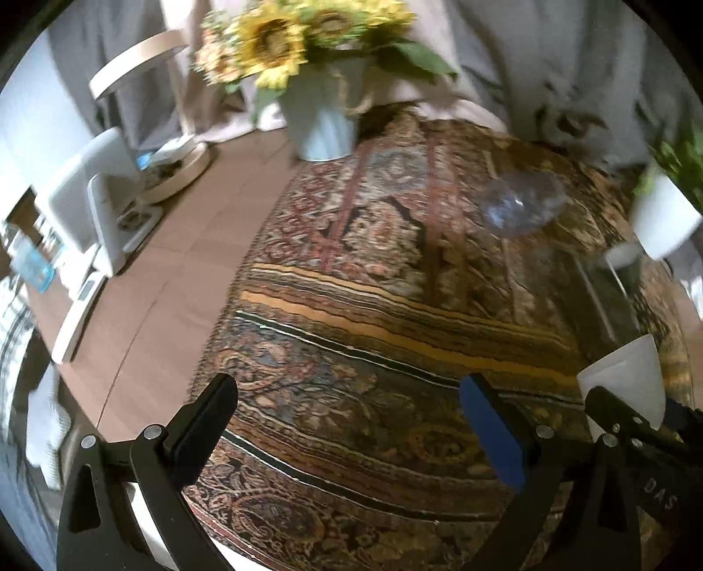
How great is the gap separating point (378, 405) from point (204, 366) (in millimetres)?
154

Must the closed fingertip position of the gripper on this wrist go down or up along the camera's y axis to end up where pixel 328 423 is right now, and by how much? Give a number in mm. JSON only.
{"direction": "down", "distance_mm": 57}

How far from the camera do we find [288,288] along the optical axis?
0.250 meters

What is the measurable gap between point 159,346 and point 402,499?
0.863 ft

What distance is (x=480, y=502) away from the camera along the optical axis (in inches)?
5.44

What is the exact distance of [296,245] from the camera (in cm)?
27.8

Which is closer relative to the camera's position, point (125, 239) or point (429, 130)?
point (125, 239)

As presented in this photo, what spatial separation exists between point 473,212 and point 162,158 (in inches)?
21.00

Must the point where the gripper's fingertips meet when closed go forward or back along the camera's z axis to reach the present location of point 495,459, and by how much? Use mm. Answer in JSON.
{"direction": "back", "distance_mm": 62}

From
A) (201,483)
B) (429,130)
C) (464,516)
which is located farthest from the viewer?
(429,130)

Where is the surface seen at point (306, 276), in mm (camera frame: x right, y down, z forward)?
(-40, -21, 255)

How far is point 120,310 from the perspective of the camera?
0.848 ft

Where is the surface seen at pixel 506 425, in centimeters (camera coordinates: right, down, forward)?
(5.0, 4.0, 6.7)

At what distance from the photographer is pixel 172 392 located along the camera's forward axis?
0.201m

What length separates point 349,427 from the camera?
0.594 ft

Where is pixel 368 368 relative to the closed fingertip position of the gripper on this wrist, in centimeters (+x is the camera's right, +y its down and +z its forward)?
(1.6, 2.0, 7.4)

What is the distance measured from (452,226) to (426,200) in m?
0.052

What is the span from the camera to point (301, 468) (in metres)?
0.166

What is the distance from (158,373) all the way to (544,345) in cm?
36.8

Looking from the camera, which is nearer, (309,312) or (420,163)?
(309,312)

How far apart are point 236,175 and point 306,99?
178 mm

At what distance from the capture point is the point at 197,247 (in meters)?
0.298

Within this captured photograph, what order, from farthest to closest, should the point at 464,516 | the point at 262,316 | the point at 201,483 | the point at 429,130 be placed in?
1. the point at 429,130
2. the point at 262,316
3. the point at 201,483
4. the point at 464,516

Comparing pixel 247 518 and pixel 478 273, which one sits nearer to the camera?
pixel 247 518

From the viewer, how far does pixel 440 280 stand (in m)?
0.243

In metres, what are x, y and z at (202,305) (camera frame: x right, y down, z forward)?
(-0.150, 0.008, 0.249)

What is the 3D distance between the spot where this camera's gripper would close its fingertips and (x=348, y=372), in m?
0.077
